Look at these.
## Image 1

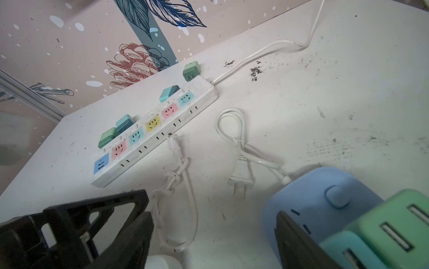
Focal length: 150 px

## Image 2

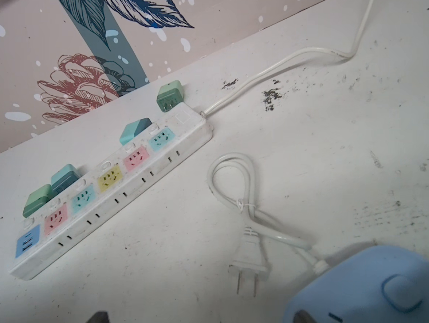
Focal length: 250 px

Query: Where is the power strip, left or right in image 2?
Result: left
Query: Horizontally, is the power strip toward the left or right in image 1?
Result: left
